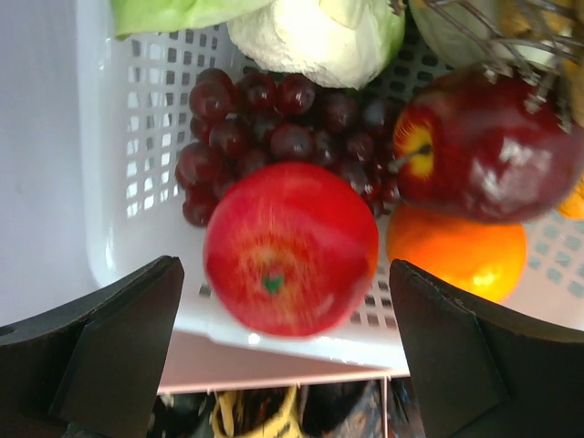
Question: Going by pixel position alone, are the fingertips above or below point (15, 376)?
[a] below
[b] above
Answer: b

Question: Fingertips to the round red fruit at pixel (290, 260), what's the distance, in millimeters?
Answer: 18 millimeters.

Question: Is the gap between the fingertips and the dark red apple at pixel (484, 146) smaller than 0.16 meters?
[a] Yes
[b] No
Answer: a

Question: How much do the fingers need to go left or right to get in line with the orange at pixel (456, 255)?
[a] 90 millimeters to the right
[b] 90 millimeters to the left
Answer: a

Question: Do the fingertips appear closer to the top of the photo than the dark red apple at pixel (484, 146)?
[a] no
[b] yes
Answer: a

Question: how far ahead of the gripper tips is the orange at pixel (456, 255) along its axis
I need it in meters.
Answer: 0.024 meters.

